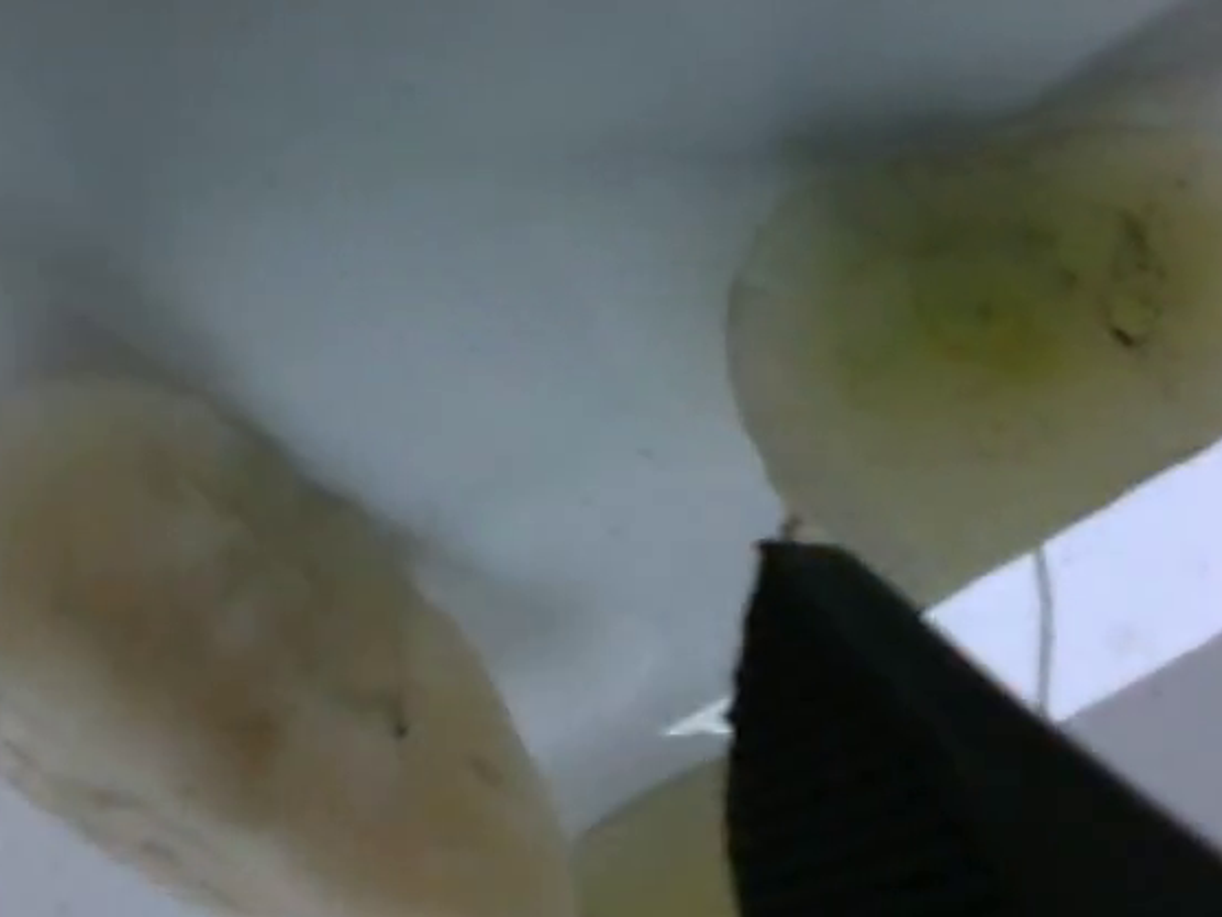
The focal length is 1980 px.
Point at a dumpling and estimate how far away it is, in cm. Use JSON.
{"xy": [256, 724], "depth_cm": 13.5}
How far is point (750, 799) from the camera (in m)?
0.11
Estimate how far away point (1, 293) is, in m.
0.14
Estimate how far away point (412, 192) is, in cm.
14.7
